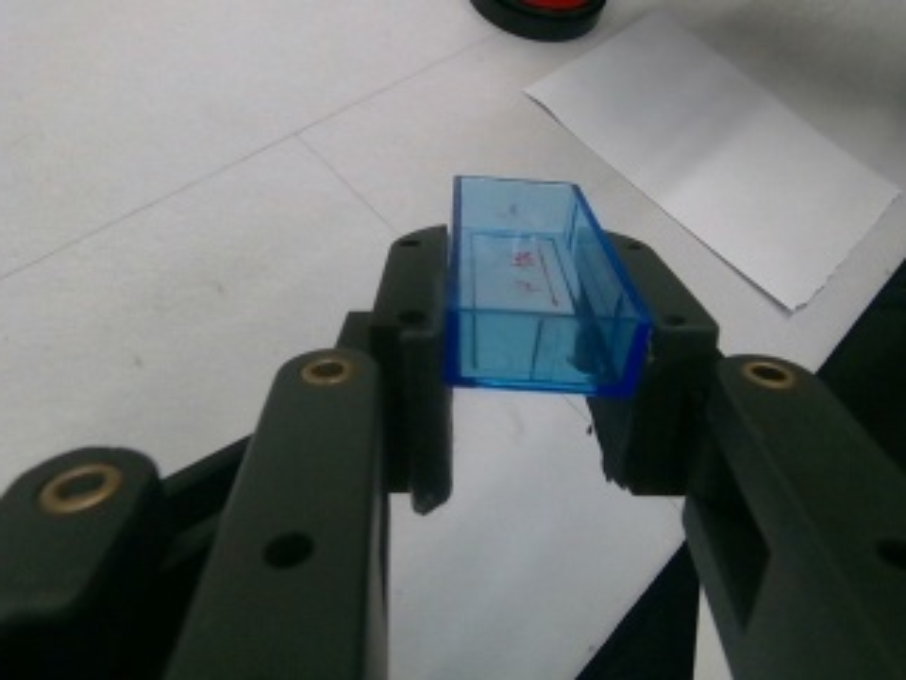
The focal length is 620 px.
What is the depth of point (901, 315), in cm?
25.9
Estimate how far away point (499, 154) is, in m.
0.25
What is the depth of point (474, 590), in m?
0.17
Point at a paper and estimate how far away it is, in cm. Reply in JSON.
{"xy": [740, 171], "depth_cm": 26.9}
